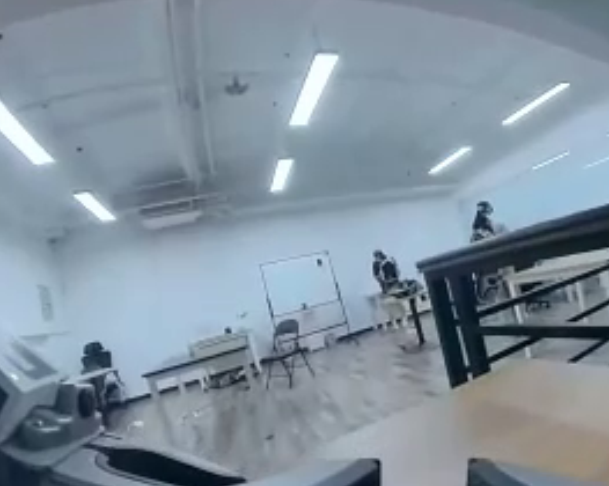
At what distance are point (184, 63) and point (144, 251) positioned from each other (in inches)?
149.23

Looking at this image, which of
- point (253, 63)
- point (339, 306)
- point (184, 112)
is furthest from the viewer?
point (339, 306)

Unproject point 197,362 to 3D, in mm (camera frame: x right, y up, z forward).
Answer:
(-820, -857, 2596)

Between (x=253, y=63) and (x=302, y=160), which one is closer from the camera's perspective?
(x=253, y=63)

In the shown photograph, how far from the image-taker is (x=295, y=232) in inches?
264.55

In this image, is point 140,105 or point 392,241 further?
point 392,241

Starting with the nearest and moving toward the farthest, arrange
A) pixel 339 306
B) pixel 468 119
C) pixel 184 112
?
1. pixel 184 112
2. pixel 468 119
3. pixel 339 306

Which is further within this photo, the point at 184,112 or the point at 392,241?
the point at 392,241

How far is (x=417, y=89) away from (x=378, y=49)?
3.226 feet

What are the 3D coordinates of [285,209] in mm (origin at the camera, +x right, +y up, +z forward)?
(-354, 631, 6821)

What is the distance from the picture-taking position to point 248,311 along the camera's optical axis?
6.36m

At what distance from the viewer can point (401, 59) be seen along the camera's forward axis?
13.716 feet

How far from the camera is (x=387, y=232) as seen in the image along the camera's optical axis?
21.724ft

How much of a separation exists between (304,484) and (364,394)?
3.51m

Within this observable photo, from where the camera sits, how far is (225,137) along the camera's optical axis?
5677 mm

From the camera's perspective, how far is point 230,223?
6.77 meters

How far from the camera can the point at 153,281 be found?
6.44 metres

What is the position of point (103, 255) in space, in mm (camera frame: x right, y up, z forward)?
(-3711, -156, 6481)

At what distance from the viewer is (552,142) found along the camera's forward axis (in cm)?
468.1

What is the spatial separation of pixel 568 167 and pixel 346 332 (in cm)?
472.7

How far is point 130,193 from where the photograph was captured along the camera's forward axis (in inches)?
257.32

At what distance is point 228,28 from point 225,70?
0.69 m

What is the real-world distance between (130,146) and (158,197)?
1484mm
